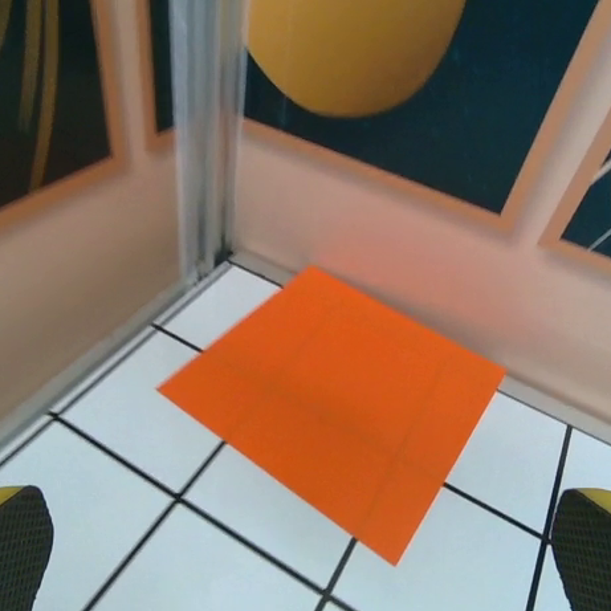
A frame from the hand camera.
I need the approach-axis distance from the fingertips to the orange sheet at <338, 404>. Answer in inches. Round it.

9

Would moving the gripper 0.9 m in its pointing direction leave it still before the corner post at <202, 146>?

no

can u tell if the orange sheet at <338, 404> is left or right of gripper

right

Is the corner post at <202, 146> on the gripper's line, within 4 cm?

no

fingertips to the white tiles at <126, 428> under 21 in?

yes

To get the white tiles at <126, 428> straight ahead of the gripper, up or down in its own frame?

down

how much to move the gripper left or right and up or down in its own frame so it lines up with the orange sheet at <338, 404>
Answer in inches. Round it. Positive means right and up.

1, -6

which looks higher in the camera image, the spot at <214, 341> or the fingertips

the spot at <214, 341>

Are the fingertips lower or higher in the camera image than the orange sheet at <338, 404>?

lower

